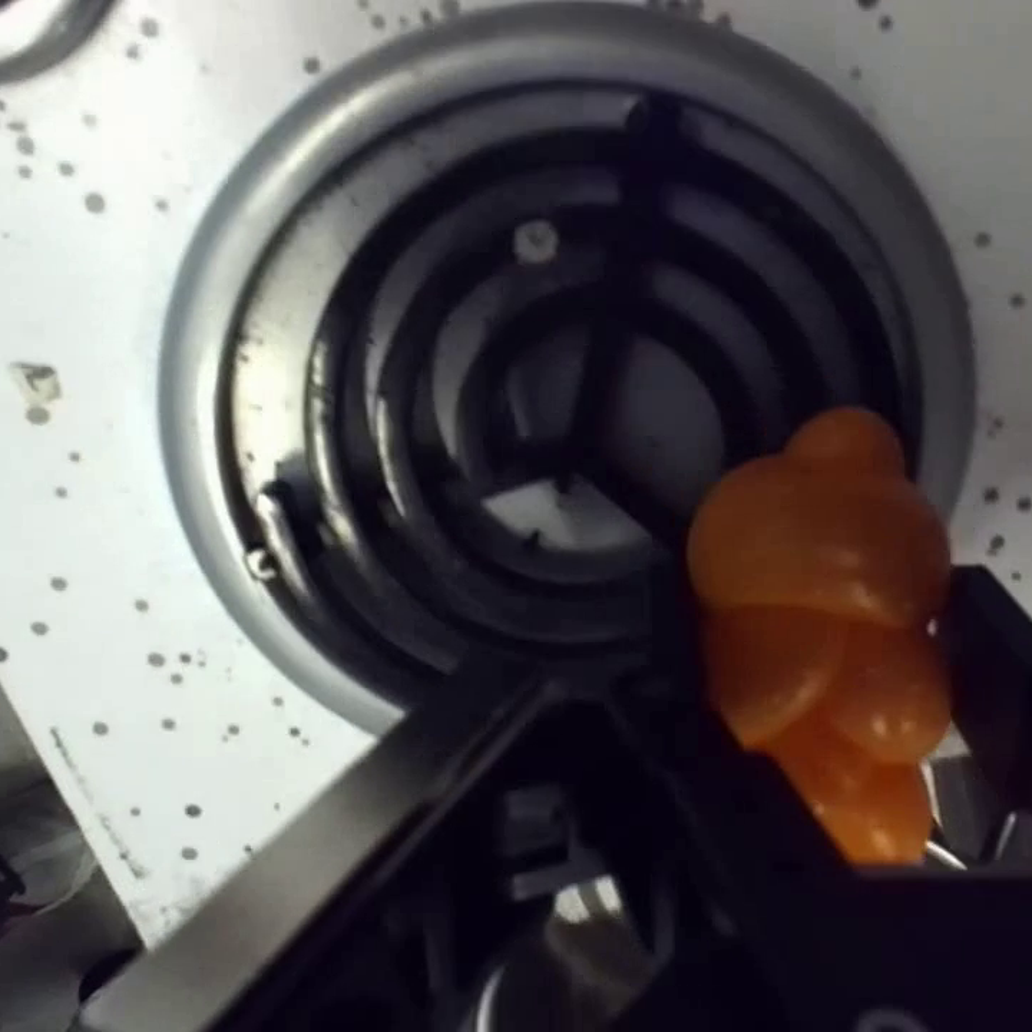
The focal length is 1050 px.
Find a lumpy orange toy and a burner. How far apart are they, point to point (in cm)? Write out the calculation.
Lumpy orange toy: pixel (820, 553), depth ≈ 14.9 cm
Burner: pixel (572, 255), depth ≈ 16.1 cm
Difference across the image ≈ 5.8 cm
Depth difference = 16.1 − 14.9 = 1.2 cm
Total distance = √(difference across the image² + depth difference²) = √(5.8² + 1.2²) = 5.9 cm
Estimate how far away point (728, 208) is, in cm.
16.0
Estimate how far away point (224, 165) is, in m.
0.165
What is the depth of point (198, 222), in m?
0.168
